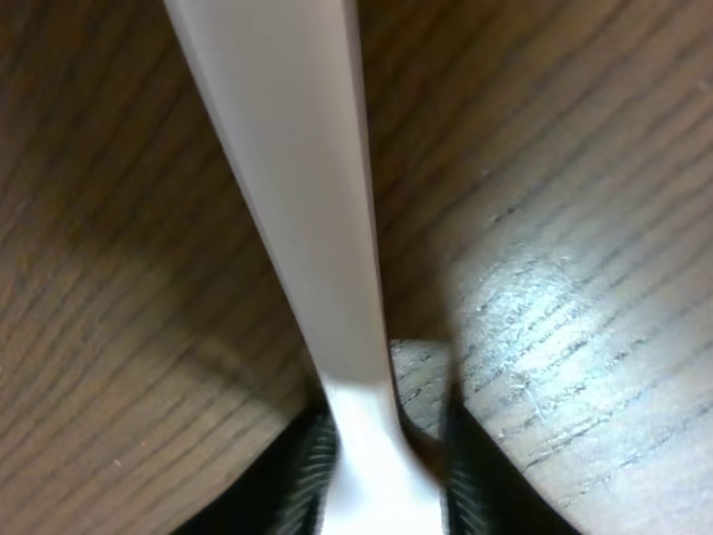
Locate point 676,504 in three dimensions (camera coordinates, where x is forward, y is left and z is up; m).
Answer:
(0.103, -0.071, -0.053)

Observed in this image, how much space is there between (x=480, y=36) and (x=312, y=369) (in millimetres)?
61

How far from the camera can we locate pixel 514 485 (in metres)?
0.064

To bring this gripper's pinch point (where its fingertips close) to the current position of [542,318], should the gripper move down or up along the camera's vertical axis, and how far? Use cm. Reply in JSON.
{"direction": "up", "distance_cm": 2.6}

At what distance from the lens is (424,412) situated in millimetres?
93

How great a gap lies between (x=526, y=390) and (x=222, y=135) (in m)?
0.069

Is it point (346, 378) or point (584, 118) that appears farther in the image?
point (346, 378)

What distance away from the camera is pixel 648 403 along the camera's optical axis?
0.089 m

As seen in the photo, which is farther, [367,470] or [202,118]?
[367,470]

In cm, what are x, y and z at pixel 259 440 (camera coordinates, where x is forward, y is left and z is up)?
(10.0, 2.0, -3.5)

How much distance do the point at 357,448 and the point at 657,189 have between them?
7.2 centimetres

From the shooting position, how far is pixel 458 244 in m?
0.076

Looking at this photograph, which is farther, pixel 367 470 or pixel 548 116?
pixel 367 470

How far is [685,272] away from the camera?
0.248 ft

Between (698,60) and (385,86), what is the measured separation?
0.042 meters

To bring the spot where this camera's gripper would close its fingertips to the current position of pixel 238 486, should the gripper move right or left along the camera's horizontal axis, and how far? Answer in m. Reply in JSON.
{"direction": "left", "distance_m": 0.021}

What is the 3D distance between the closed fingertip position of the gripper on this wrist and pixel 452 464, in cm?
1.6

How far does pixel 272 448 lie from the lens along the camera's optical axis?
0.078 meters

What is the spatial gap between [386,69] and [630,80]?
0.108 feet

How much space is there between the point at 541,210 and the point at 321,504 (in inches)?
2.97

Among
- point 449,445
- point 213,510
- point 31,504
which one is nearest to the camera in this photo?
point 213,510

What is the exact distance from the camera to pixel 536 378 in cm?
8.8

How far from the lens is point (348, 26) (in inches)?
2.42

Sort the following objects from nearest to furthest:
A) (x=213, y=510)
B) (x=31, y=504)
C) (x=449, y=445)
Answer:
1. (x=213, y=510)
2. (x=449, y=445)
3. (x=31, y=504)

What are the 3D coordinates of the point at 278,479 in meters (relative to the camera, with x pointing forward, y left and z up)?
(0.069, 0.011, -0.030)

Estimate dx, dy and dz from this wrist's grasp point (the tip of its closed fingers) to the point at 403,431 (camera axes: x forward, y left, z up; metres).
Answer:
(0.001, -0.004, 0.002)

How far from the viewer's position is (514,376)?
0.088 metres
